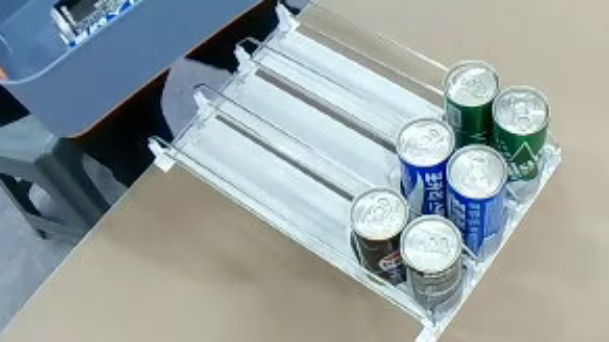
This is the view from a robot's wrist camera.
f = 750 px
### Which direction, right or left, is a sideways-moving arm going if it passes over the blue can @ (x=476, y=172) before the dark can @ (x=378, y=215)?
Left

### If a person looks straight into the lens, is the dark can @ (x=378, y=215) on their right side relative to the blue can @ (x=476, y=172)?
Yes

